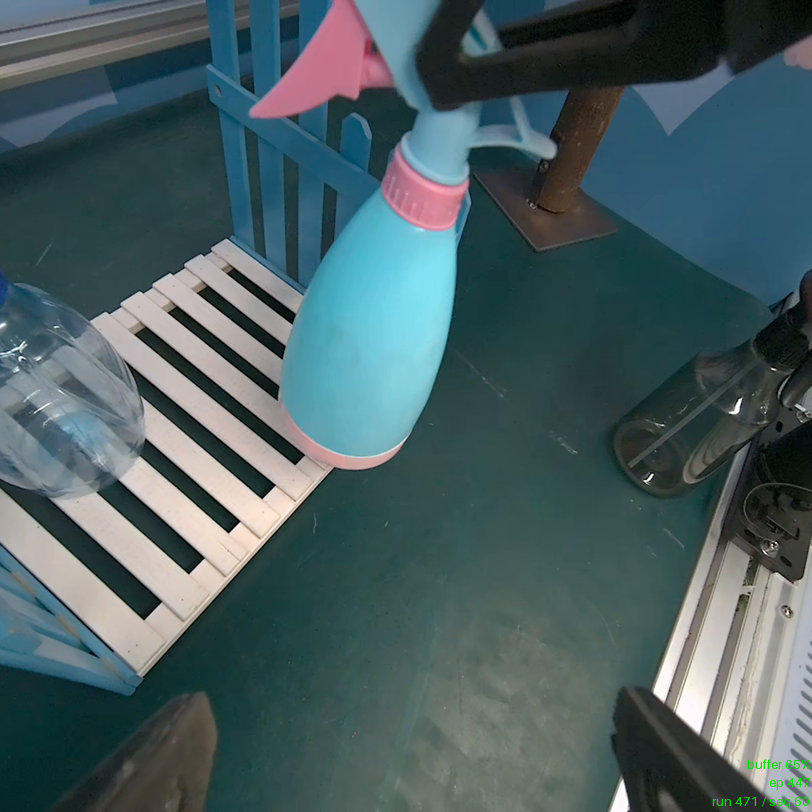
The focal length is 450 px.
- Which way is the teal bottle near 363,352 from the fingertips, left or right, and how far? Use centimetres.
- 2.3 cm left
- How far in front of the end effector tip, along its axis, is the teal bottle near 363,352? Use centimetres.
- roughly 12.9 cm
